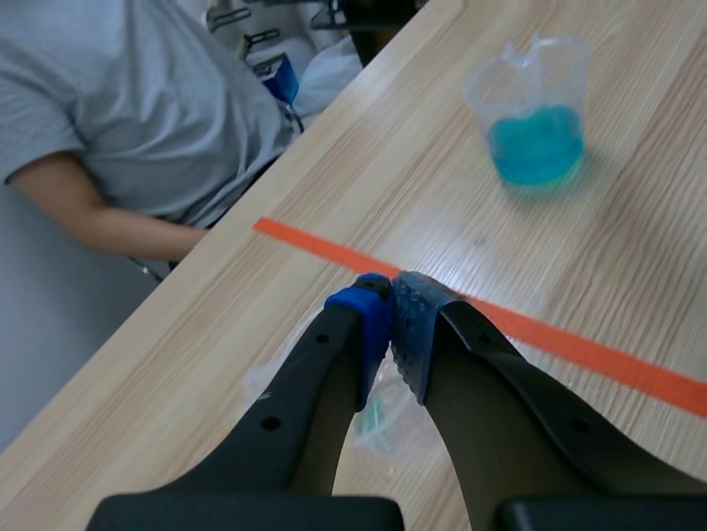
> What's the range from the camera to the spot at pixel (504,330)?
About 12.2 inches.
> Can you tell how far the spot at pixel (373,449) is from the camera?
Roughly 11.6 inches.
> Out of the spot at pixel (405,238) and the spot at pixel (141,121), which one is the farther away?
The spot at pixel (141,121), I'd say.
> What distance is the spot at pixel (541,131) from the camera at?
About 13.1 inches from the camera.
> Estimate the distance between the camera and the spot at pixel (178,235).
About 28.6 inches.
> How much is the distance from the spot at pixel (405,238) to the spot at pixel (373,449)?
I'd say 7.5 inches.
